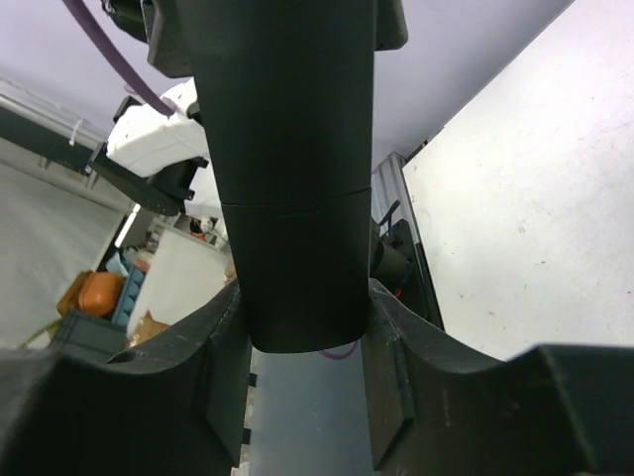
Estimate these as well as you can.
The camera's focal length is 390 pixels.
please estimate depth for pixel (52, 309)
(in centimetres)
267.4 centimetres
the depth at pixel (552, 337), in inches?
14.8 inches
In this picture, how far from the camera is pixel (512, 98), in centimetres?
56.6 centimetres
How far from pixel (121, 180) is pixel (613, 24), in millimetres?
615 millimetres
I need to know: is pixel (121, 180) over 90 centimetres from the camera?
No
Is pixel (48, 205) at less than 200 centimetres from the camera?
No
